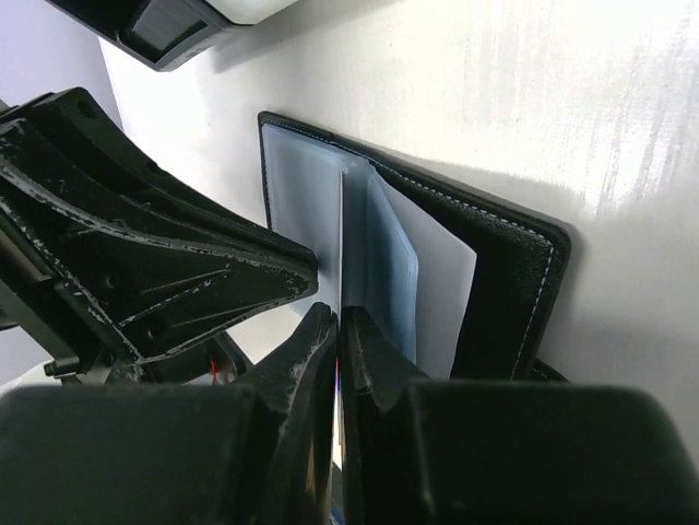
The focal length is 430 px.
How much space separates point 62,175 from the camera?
0.144m

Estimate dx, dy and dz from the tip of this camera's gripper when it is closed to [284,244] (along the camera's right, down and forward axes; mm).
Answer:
(-24, -25, 34)

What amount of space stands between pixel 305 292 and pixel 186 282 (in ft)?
0.162

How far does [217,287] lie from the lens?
0.178m

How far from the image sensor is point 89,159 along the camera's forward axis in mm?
163

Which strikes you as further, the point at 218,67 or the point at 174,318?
the point at 218,67

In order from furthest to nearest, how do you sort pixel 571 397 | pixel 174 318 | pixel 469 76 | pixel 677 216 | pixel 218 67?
pixel 218 67, pixel 174 318, pixel 469 76, pixel 677 216, pixel 571 397

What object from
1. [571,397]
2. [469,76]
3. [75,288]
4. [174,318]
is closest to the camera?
[571,397]

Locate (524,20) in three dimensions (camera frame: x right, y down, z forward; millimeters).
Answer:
(40, -54, 96)

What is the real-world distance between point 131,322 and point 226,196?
0.485 ft

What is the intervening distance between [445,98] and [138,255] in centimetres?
12.5

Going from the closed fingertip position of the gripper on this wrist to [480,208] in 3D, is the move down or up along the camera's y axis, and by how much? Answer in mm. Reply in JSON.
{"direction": "up", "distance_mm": 33}

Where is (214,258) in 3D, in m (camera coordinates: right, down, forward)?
(-0.052, 0.000, 0.170)

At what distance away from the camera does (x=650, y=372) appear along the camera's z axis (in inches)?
3.80

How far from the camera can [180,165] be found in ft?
1.248

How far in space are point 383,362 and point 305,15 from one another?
0.453ft

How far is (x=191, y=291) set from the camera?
0.579 ft

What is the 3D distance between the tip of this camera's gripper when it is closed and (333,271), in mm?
37

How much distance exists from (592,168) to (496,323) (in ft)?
0.163

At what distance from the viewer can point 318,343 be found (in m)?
0.101

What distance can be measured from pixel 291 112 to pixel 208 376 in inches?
15.14

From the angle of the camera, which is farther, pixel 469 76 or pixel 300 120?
pixel 300 120

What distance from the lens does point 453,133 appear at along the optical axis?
12.2 centimetres

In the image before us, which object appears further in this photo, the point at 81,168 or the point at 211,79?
the point at 211,79

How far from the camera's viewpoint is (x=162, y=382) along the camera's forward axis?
451mm

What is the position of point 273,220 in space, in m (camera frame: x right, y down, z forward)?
(-0.038, -0.020, 0.221)

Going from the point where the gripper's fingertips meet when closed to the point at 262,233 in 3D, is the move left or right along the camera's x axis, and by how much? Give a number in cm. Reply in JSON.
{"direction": "left", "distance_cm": 3.3}
